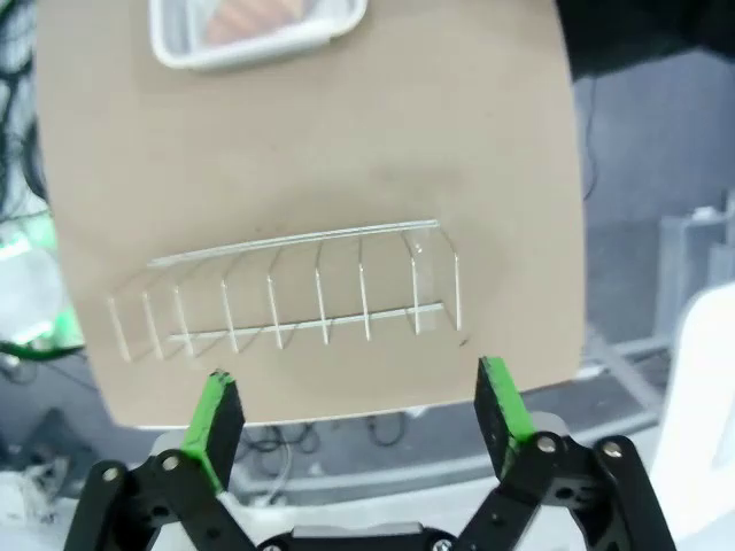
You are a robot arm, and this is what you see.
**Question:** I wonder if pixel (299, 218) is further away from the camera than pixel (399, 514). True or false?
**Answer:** False

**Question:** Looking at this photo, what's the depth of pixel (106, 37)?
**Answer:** 0.34 metres from the camera.

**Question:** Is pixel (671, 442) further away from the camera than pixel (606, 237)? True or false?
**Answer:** False

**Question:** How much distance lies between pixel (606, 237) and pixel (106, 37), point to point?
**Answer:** Close to 1.49 metres.

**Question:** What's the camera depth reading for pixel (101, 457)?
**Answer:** Approximately 1.56 metres.

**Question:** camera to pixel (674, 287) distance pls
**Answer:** That's 1.28 metres.

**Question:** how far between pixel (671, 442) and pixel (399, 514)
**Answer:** Close to 1.15 metres.

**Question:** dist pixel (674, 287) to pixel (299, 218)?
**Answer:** My estimate is 1.51 metres.

